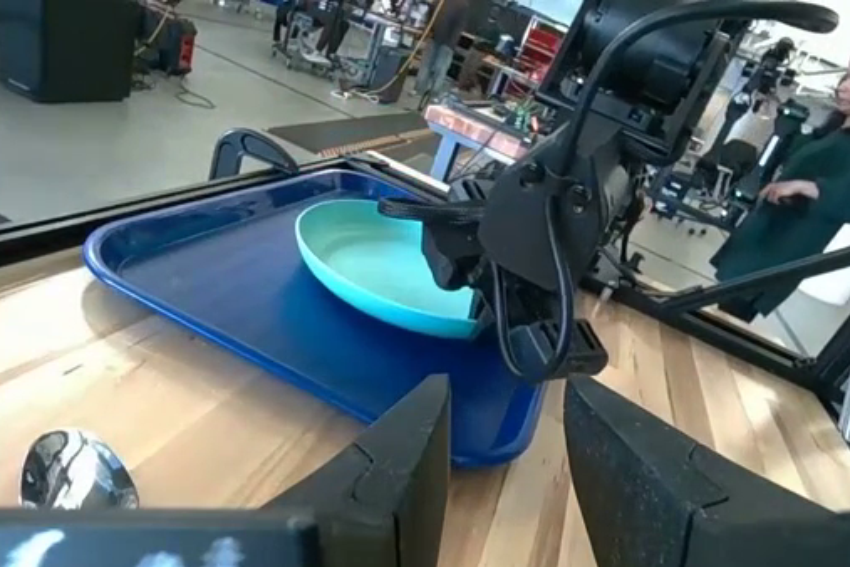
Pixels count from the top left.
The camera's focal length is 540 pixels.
If you stood in front of the camera, facing it, which way, left or right, would you turn your head to look straight at the tray near [202, 259]?
Right
Suppose you trimmed away the left half of the picture. Would most of the tray near [202, 259] remain?
No
